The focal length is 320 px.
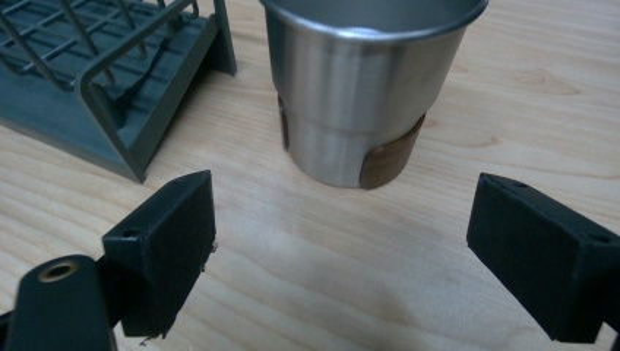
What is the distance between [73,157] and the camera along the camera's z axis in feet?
0.546

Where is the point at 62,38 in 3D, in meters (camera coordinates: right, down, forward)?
(-0.138, -0.076, 0.176)

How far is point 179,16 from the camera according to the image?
0.169 meters

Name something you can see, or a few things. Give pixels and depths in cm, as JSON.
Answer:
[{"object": "steel cup", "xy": [361, 81], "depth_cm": 9.7}]

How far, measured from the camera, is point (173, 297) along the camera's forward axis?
0.228ft

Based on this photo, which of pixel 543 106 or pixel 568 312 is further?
pixel 543 106

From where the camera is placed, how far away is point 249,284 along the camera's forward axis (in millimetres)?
129

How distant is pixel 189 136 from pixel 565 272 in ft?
0.547

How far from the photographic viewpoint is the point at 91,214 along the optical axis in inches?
5.79

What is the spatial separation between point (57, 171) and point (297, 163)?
0.403 feet

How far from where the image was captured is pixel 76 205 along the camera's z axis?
15.0 centimetres

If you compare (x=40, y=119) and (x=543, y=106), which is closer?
(x=40, y=119)

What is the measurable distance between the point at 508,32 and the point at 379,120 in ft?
0.627

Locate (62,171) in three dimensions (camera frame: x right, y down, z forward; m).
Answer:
(-0.126, -0.002, 0.161)

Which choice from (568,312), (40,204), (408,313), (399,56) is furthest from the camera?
(40,204)

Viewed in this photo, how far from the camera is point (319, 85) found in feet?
0.341

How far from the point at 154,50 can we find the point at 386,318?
0.170 m

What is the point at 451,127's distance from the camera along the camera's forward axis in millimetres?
178
